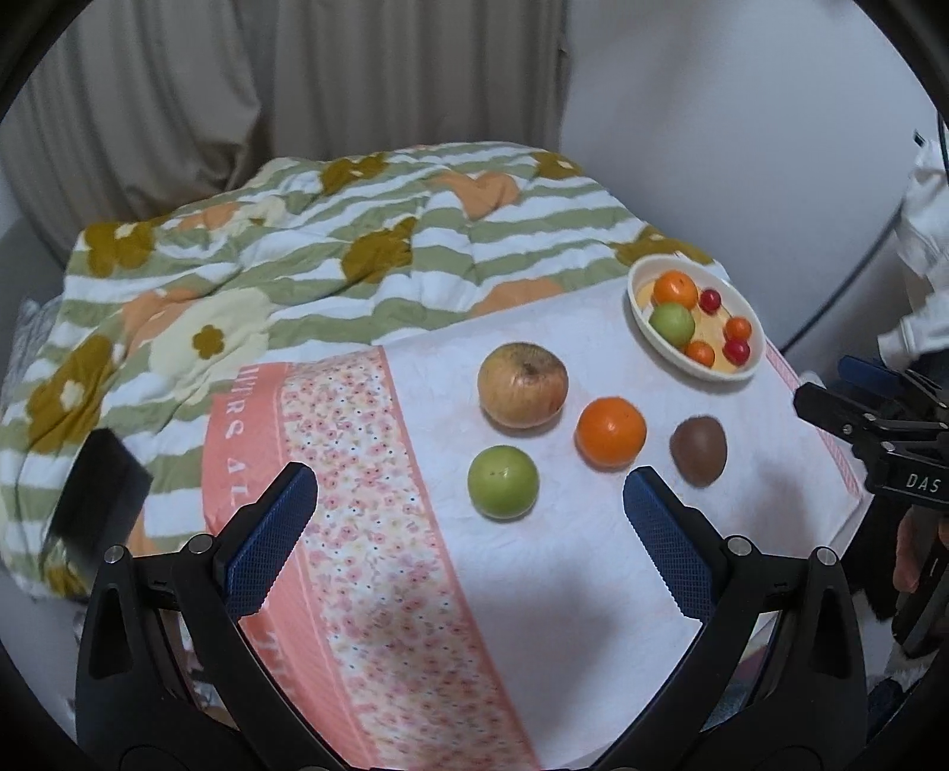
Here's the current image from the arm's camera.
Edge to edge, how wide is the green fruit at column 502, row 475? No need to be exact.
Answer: About 0.05 metres.
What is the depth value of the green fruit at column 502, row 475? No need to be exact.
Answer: About 0.24 metres.
